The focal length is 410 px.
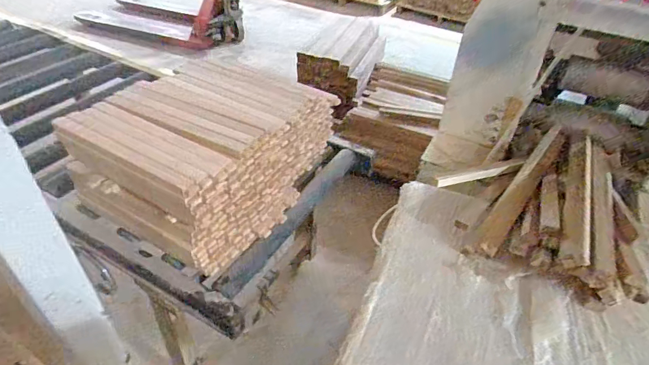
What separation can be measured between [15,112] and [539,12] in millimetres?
2076

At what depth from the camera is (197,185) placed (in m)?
0.788

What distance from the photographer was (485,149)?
125.5cm

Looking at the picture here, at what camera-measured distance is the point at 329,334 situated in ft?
5.443

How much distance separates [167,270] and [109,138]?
1.079ft

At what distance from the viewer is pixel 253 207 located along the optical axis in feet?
3.228

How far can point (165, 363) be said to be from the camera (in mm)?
1475

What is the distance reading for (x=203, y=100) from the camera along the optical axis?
1103 millimetres

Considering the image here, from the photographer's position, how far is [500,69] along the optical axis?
3.994 feet

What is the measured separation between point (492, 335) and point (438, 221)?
30.7 centimetres

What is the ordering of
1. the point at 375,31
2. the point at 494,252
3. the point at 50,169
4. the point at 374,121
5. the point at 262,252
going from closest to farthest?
the point at 494,252 < the point at 262,252 < the point at 50,169 < the point at 374,121 < the point at 375,31

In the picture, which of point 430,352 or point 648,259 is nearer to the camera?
point 430,352

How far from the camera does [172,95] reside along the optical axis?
109.9 cm

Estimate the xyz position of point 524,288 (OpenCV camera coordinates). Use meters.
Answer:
(0.430, 0.227, 0.889)

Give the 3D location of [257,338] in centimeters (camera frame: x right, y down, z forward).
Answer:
(-26.4, 61.7, 163.6)

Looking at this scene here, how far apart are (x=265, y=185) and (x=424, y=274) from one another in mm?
409

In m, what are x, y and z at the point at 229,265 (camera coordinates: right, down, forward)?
(-0.218, 0.192, 0.954)

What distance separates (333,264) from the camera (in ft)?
6.098

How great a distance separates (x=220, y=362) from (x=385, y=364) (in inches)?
41.33

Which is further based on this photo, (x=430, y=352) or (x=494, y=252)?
(x=494, y=252)

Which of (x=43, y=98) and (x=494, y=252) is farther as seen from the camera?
(x=43, y=98)

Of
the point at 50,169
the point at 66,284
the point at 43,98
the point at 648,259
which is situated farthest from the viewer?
the point at 43,98

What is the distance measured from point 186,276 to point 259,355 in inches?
32.23
